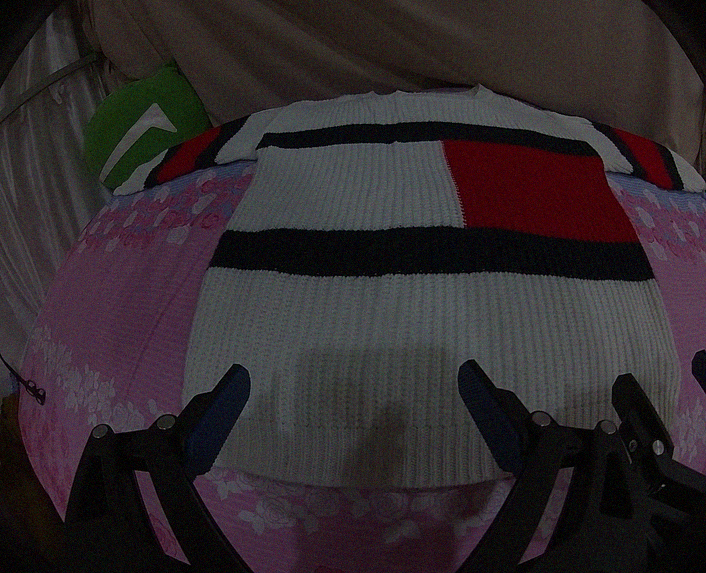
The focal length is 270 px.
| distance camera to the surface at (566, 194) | 22.4 cm |
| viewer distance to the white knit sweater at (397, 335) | 18.3 cm |
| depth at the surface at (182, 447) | 6.3 cm |
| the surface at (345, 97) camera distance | 39.7 cm |
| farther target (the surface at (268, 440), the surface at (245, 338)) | the surface at (245, 338) |
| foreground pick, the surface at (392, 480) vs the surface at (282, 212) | the surface at (392, 480) |
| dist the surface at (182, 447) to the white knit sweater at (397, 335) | 14.8 cm |
